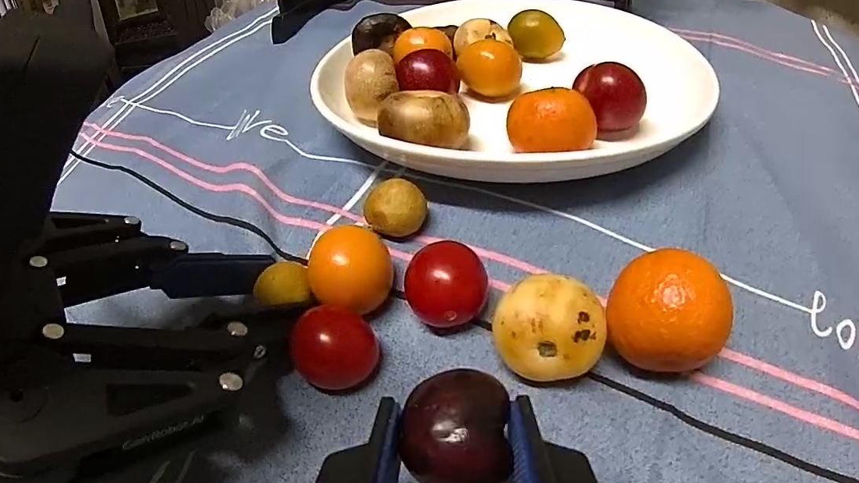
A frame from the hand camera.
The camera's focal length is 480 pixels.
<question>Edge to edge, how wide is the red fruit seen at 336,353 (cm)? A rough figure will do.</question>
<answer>Around 3 centimeters</answer>
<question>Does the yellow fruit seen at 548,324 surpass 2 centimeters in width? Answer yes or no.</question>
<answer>Yes</answer>
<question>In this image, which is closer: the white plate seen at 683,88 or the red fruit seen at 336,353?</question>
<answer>The red fruit</answer>
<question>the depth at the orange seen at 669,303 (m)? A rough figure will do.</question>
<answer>Around 0.14 meters</answer>
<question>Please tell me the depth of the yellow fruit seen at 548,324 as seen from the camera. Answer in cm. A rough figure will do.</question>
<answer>Around 15 centimeters</answer>
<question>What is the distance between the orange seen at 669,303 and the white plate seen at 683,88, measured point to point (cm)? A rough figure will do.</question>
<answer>Around 19 centimeters</answer>
